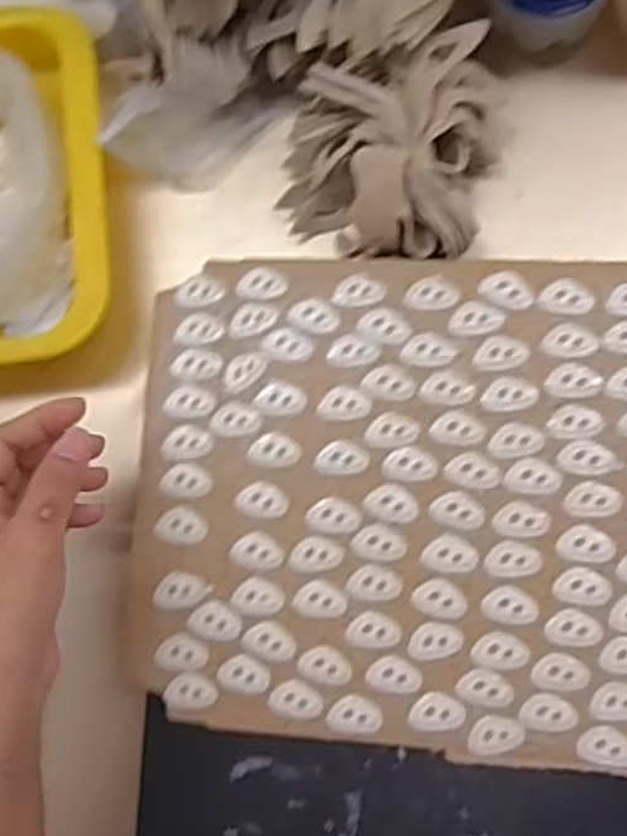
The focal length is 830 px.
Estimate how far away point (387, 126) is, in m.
0.406
